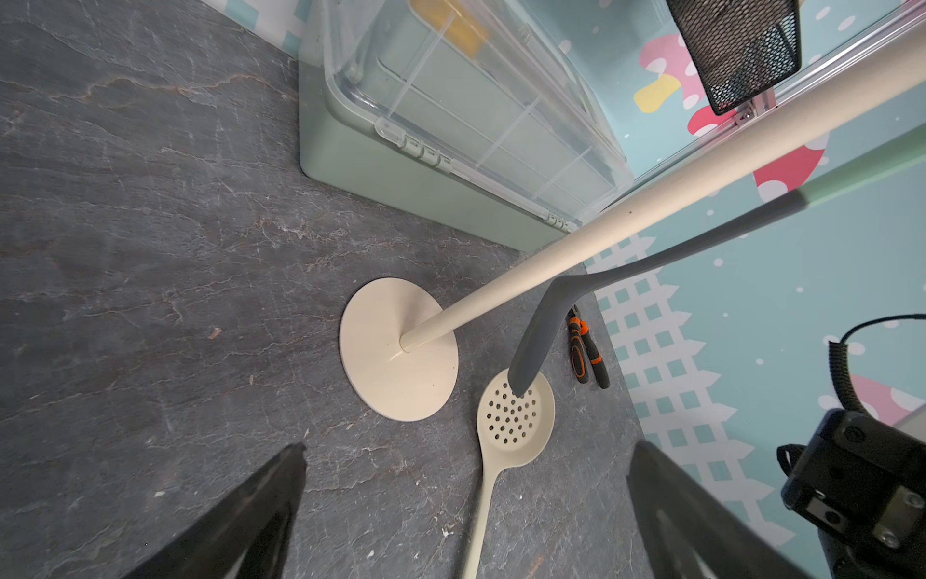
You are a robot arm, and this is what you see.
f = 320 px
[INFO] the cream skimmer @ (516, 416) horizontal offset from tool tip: right by 58 mm
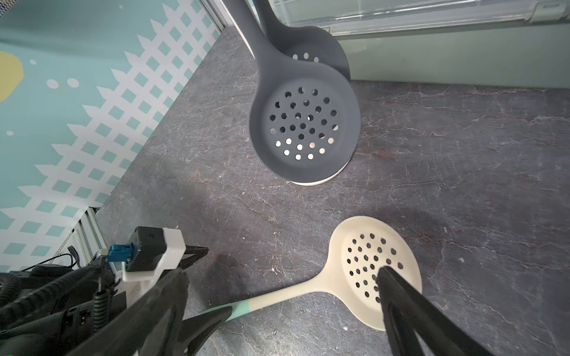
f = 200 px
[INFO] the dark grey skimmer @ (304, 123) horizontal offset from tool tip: right by 21 mm
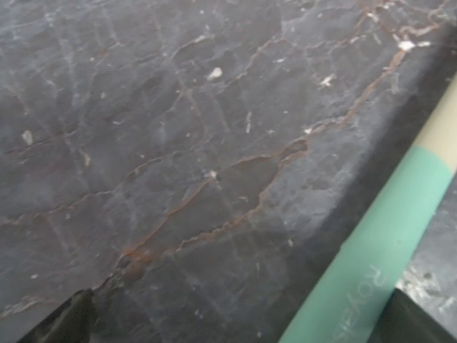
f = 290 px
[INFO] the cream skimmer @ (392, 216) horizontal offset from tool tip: right by 50 mm
